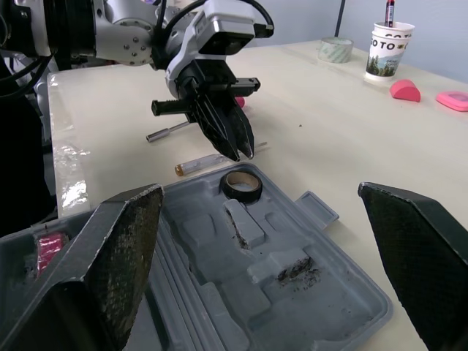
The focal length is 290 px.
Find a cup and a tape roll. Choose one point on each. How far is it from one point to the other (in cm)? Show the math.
Cup: at (387, 50), depth ≈ 52.8 cm
Tape roll: at (235, 180), depth ≈ 29.0 cm
Difference across the image ≈ 37.7 cm
Depth difference = 52.8 − 29.0 = 23.8 cm
Total distance = √(difference across the image² + depth difference²) = √(37.7² + 23.8²) = 44.6 cm
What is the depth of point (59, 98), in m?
0.505
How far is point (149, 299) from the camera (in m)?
0.197
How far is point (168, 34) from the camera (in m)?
0.282
